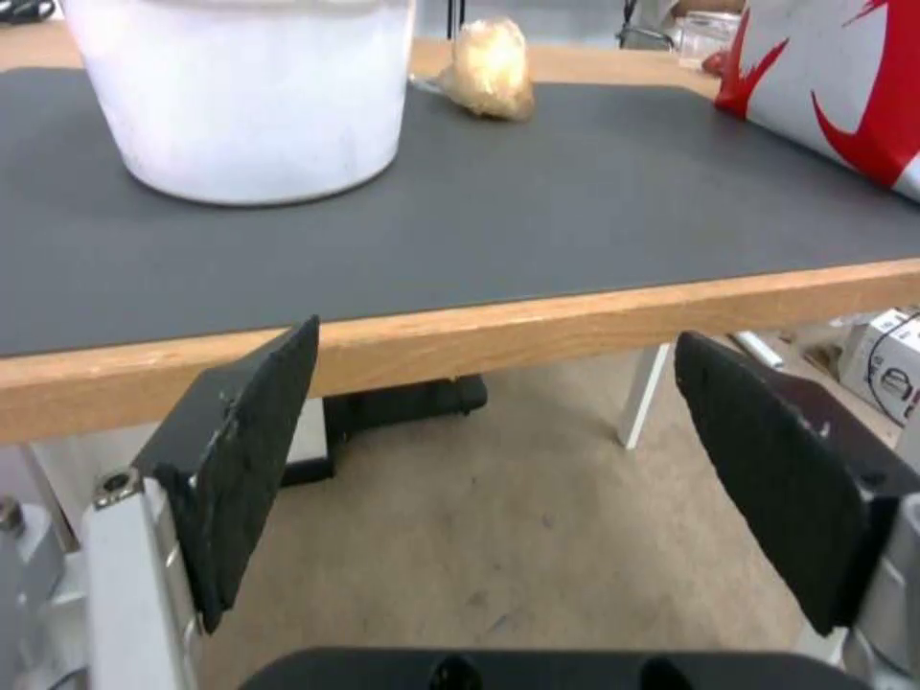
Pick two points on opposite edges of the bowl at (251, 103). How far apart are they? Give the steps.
True span ~ 17.9 cm
Opposite edges: (99, 103), (403, 103)
Span in pixels = 403 - 99 = 304 px
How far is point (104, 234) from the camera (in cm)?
25.1
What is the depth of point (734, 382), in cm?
9.7
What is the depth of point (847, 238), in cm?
32.7
